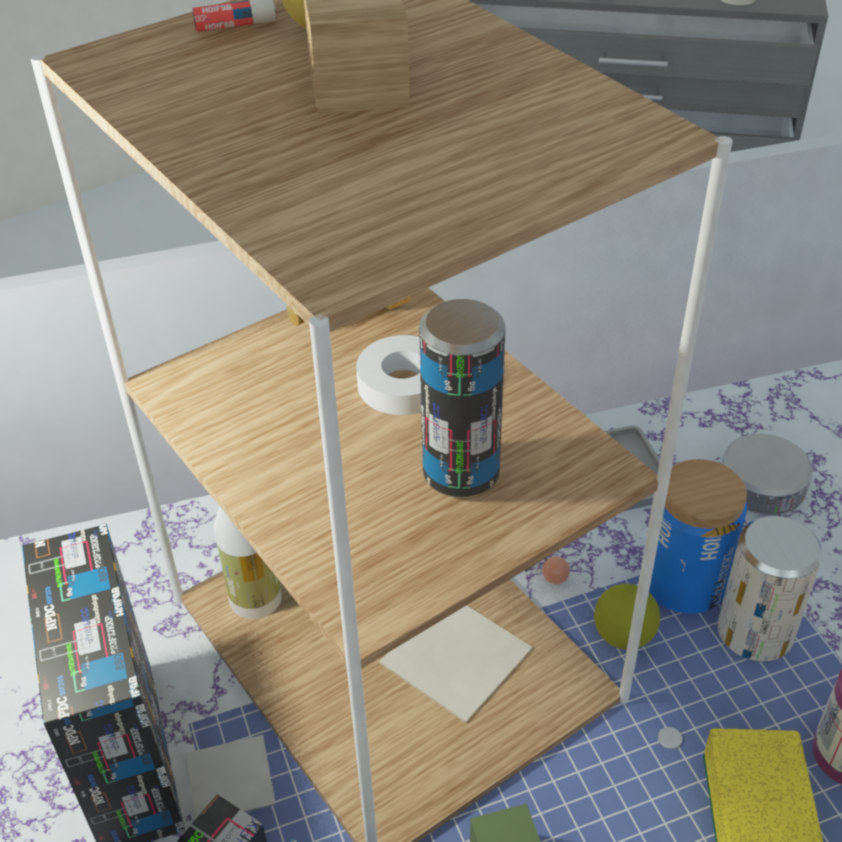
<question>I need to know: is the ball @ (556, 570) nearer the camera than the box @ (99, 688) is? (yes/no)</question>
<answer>no</answer>
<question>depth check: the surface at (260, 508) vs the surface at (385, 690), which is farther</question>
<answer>surface at (385, 690)</answer>
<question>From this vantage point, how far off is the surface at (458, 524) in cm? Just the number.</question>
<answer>76.6</answer>
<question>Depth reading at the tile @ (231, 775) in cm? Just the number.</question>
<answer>93.0</answer>
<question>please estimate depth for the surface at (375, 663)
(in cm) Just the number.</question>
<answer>99.8</answer>
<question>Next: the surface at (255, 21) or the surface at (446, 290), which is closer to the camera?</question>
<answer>surface at (255, 21)</answer>
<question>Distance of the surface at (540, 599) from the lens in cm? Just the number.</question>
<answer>105.6</answer>
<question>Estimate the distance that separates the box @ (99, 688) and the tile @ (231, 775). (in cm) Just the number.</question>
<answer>19.8</answer>
